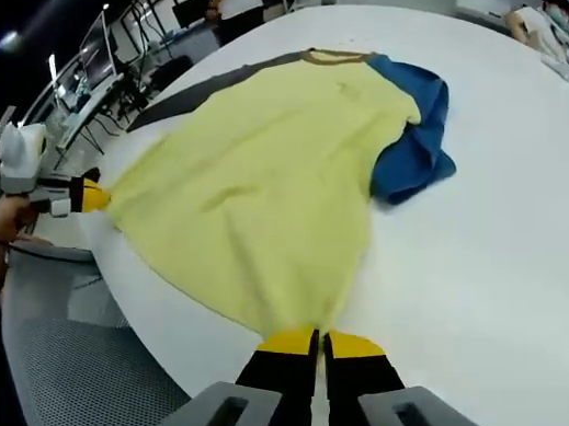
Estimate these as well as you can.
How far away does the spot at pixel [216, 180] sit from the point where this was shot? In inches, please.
Roughly 9.2 in from the viewpoint.
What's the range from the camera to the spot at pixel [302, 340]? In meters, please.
Close to 0.089 m.
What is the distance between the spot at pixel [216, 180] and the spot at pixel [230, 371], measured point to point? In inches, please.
~7.1 in
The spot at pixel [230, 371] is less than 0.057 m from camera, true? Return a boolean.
False
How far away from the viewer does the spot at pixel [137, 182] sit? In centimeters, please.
Looks like 28.8 cm.
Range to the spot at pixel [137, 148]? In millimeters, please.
Maybe 379 mm.
